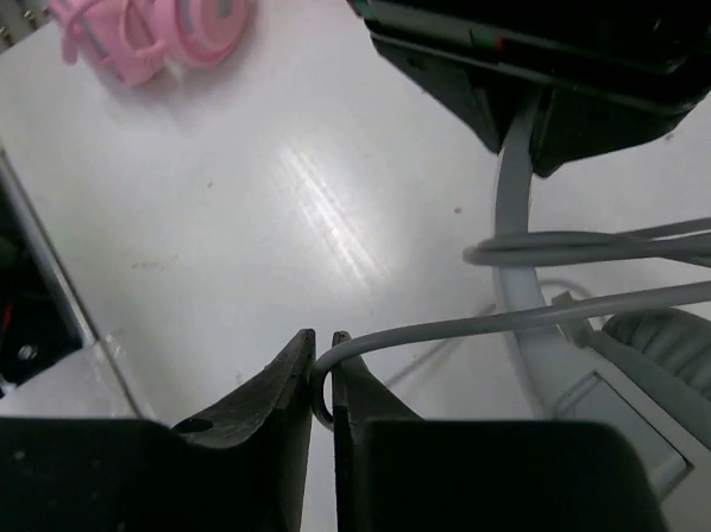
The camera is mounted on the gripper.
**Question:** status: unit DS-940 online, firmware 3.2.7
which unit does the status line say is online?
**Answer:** The unit online is DS-940.

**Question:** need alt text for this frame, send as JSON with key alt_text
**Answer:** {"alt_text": "Close-up of dark gripper jaws and a grey cable over a glossy pale tabletop, with a pink item in the background"}

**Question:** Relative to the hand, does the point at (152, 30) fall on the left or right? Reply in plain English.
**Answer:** Confirmed: left.

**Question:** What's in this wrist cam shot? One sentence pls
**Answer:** Black gripper jaws are closed around a grey cable above a pale, shiny surface, with a pink object in one corner and a black device at the upper right.

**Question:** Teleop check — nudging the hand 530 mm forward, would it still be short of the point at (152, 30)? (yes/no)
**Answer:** no

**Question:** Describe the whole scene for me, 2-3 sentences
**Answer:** The view looks onto a glossy whitish surface with a light reflection and a few small marks. Dark gripper jaws at the bottom have a grey cable looped between them, and more grey cable and a light grey part sit on the right. A black object is at the upper right, a blurry pink item is at the upper left, and the edge of the surface shows on the left.

